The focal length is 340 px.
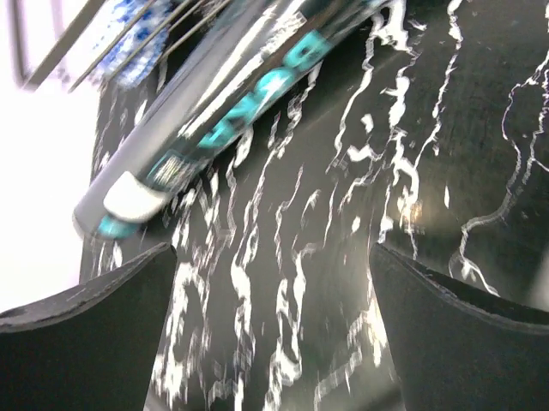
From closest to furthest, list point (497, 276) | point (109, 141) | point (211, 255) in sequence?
1. point (497, 276)
2. point (211, 255)
3. point (109, 141)

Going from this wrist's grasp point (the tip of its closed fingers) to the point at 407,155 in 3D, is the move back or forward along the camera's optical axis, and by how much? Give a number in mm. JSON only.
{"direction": "forward", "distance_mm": 57}

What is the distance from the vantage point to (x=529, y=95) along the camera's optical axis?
0.168 m

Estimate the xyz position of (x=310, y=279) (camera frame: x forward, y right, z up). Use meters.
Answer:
(0.251, 0.025, -0.053)

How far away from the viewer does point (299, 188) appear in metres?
0.256

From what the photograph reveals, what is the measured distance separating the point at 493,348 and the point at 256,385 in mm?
260

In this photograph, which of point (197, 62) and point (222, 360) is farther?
point (222, 360)

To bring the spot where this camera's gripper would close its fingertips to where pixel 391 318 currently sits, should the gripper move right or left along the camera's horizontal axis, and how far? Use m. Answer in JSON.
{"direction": "right", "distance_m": 0.044}

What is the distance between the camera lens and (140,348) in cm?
10.9

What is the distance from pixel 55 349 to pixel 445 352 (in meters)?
0.090

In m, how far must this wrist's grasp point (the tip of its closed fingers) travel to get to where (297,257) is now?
0.112

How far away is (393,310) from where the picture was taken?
0.121 meters

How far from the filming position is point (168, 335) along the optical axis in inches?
14.34

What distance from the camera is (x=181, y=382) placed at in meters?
0.352

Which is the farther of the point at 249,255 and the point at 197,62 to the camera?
the point at 249,255

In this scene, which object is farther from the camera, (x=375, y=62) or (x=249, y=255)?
(x=249, y=255)

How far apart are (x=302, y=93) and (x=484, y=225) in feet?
0.501

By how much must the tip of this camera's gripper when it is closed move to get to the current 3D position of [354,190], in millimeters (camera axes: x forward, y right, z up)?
(79, 54, 32)

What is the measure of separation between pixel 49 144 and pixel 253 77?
37.7cm

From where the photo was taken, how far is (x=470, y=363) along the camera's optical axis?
74mm

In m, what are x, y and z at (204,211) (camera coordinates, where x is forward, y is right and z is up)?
(0.324, -0.071, -0.002)

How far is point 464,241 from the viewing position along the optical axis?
188mm

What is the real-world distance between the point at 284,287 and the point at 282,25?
0.184 m

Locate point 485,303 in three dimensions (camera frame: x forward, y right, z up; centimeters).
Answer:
(8.2, 5.1, -2.3)

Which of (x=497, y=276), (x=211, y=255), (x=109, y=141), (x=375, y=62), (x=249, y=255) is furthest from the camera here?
(x=109, y=141)

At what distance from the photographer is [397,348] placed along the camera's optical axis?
0.384ft

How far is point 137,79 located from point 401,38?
0.253 m
